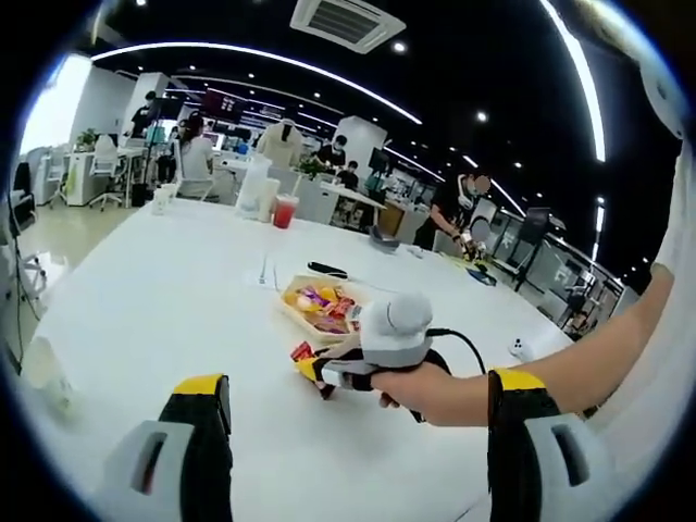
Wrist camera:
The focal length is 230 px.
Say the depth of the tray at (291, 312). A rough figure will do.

0.42 m

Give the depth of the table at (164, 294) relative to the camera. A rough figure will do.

0.32 m

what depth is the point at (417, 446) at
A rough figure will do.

0.25 m

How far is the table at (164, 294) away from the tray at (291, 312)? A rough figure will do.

0.26 m

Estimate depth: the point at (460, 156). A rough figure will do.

4.69 m

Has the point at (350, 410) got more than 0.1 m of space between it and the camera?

Yes

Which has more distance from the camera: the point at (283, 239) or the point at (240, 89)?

The point at (240, 89)

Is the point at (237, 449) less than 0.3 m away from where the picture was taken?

Yes

